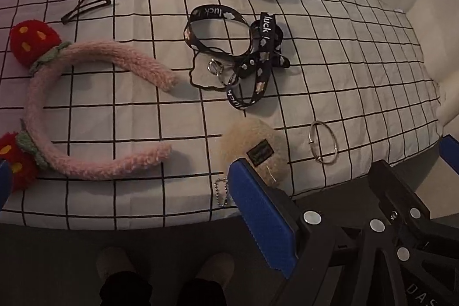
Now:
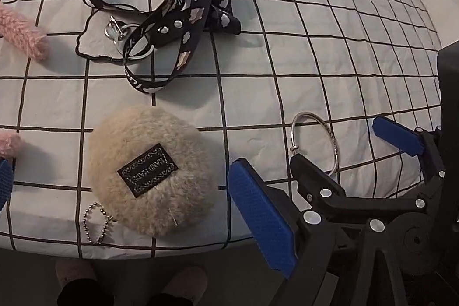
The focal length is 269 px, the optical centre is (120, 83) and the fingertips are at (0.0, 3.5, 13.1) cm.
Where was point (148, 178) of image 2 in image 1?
[262, 157]
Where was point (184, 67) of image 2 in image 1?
[262, 92]
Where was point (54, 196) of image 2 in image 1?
[194, 182]
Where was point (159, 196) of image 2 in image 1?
[266, 166]
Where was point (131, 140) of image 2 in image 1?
[252, 136]
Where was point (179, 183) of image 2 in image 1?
[274, 159]
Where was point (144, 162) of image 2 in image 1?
[260, 149]
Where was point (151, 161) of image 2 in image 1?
[262, 148]
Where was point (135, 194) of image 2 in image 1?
[257, 166]
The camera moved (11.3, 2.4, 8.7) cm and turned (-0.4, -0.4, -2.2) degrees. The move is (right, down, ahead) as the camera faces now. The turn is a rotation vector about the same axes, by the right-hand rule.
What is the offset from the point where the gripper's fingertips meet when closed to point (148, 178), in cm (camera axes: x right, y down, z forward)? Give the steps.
In image 1: (262, 157)
Lens distortion: too large to triangulate
Depth ≈ 12.0 cm
Right of the camera ≈ 1.3 cm
Down from the camera ≈ 4.4 cm
From the fingertips = (right, down, depth) − fingertips = (1.3, 4.4, 12.0) − (0.0, 3.5, 13.1) = (1.3, 0.9, -1.1) cm
Would closing now pinch that exact spot? yes
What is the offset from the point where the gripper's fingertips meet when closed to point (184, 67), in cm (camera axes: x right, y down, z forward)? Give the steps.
In image 1: (262, 92)
Lens distortion: too large to triangulate
Depth ≈ 17.6 cm
Right of the camera = (x − centre x) × depth ÷ focal length = (184 − 120) × 17.6 ÷ 269 = 4.2 cm
Down from the camera = (y − centre y) × depth ÷ focal length = (67 − 83) × 17.6 ÷ 269 = -1.0 cm
From the fingertips = (right, down, depth) − fingertips = (4.2, -1.0, 17.6) − (0.0, 3.5, 13.1) = (4.2, -4.5, 4.5) cm
Would closing now pinch that exact spot? no
